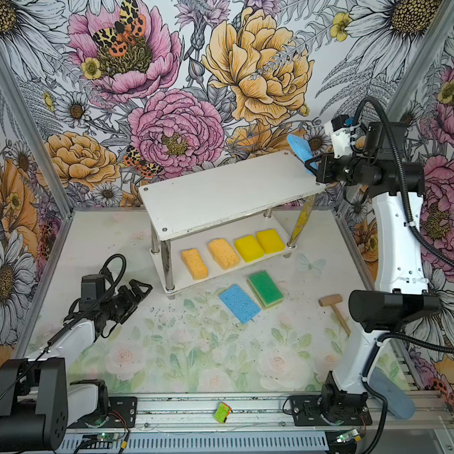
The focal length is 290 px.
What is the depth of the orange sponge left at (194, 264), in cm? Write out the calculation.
Opposite edges: (186, 248), (203, 279)
Physical size: about 12.3 cm
Size in the image = sqrt((203 - 186)^2 + (279 - 248)^2) = 35 px
Distance = focal length * physical size / size in the image = 290 * 12.3 / 35 = 101.9 cm
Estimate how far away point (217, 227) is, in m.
1.105
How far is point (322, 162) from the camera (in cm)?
65.7
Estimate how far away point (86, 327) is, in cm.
60.9
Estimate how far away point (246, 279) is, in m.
1.010
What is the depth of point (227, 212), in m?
0.754
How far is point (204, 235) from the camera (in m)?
1.084
